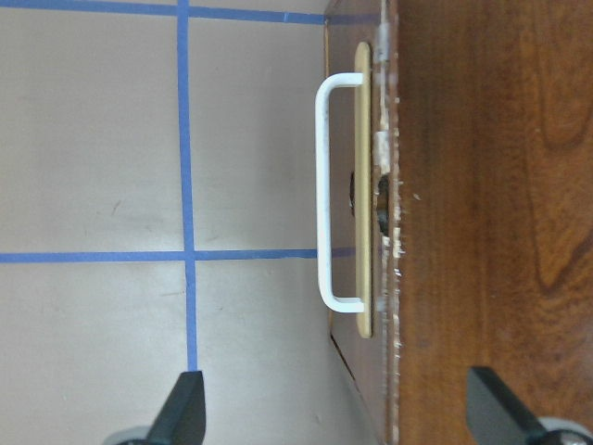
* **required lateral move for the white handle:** Right
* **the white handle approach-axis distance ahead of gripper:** 14.4 cm
